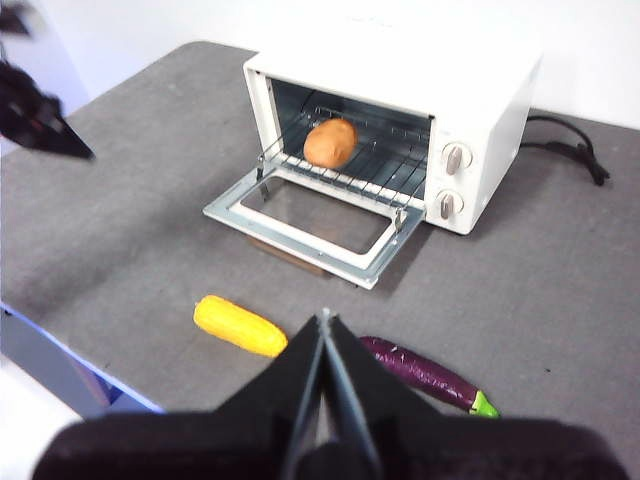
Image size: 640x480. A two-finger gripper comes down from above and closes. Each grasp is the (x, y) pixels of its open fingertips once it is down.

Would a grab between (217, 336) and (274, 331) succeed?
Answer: No

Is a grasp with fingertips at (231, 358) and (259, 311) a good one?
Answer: Yes

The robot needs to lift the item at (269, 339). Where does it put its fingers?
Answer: [[222, 360], [251, 302]]

